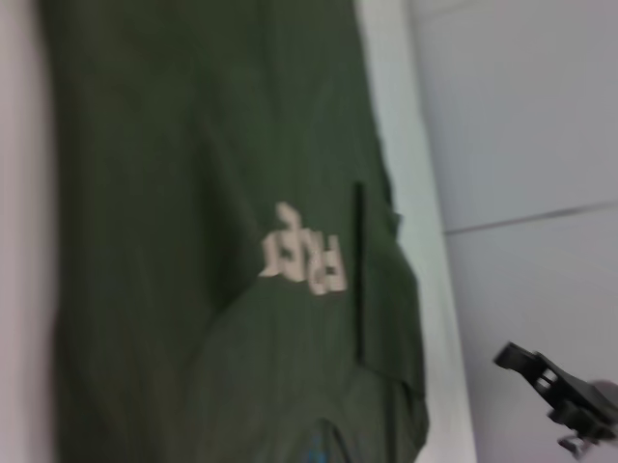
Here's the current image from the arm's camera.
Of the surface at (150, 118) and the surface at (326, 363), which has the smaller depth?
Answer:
The surface at (150, 118) is the nearer one.
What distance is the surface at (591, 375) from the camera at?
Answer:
About 837 millimetres.
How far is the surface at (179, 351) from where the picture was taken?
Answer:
It's 263 millimetres away.
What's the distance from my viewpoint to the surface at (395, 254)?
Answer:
The camera is 565 millimetres from the surface at (395, 254).
